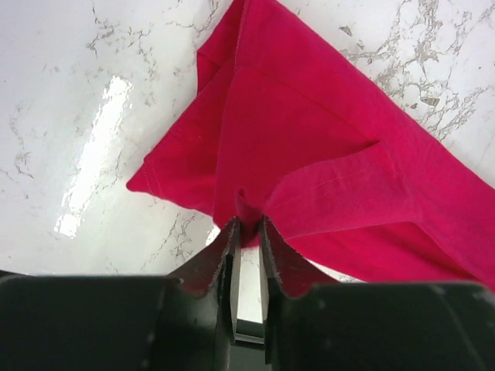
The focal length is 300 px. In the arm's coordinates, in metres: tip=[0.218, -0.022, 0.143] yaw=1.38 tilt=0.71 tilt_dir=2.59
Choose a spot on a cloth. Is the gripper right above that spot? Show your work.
Cloth: at (309, 147)
Going straight down, the gripper lands at: (248, 224)
Error right in the picture: about 0.093 m
Error up in the picture: about 0.024 m
Picture right, in the arm's axes = (cos(yaw), sin(yaw)) = (cos(1.38), sin(1.38)) = (0.190, 0.982)
Picture up, in the arm's axes = (-sin(yaw), cos(yaw)) = (-0.982, 0.190)
Move = error right * picture right + error up * picture up = 0.093 * (0.190, 0.982) + 0.024 * (-0.982, 0.190) = (-0.006, 0.096) m
Goal = tip + move = (0.218, -0.022) + (-0.006, 0.096) = (0.212, 0.074) m
Length of the move = sqrt((-0.006)^2 + 0.096^2) = 0.096 m
Lined up (within 0.02 m)? 0.096 >= 0.02, so no
